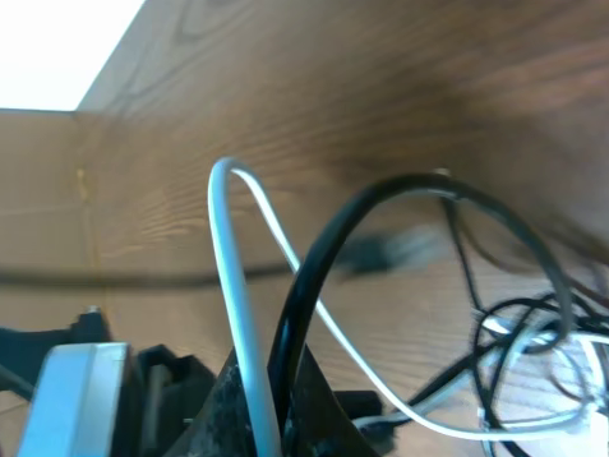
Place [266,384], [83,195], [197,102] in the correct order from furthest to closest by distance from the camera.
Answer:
[83,195] > [197,102] > [266,384]

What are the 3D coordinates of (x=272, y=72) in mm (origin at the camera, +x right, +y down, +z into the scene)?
(-32, -154, 405)

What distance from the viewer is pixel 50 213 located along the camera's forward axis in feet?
2.737

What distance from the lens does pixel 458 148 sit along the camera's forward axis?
28.7 cm

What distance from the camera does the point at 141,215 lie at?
26.80 inches

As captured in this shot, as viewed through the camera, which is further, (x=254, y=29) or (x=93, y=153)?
(x=93, y=153)

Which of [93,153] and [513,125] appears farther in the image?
[93,153]

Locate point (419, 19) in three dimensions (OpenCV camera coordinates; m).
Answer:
(0.079, -0.145, 0.295)

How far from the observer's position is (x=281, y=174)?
1.358ft

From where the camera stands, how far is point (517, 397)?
0.280 meters

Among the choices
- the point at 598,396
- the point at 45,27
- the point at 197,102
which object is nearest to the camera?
the point at 598,396

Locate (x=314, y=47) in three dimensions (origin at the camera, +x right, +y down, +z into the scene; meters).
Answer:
(0.008, -0.158, 0.364)

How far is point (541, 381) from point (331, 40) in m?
0.292

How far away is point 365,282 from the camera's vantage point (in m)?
0.355

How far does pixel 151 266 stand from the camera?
67.3 centimetres

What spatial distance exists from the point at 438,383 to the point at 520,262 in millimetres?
111

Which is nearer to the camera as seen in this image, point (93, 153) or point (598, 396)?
point (598, 396)

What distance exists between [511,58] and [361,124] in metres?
0.113

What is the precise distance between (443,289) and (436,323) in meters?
0.028

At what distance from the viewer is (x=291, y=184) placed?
405 mm

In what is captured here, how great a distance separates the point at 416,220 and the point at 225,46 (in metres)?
0.296

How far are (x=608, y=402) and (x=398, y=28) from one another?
266 millimetres

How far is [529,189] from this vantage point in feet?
0.856
